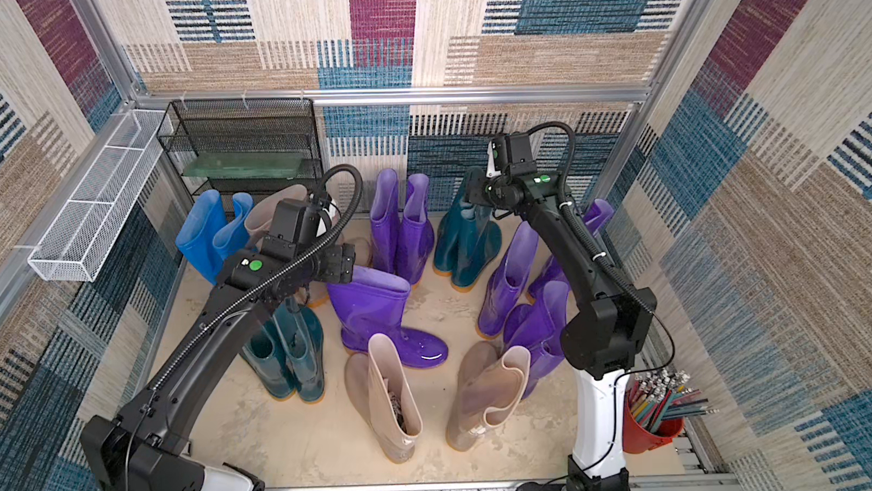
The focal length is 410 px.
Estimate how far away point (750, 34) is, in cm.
72.5
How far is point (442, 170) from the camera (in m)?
1.165
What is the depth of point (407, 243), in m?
0.912
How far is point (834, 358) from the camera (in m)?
0.603
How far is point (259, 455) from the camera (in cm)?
82.0
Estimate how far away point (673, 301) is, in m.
0.936
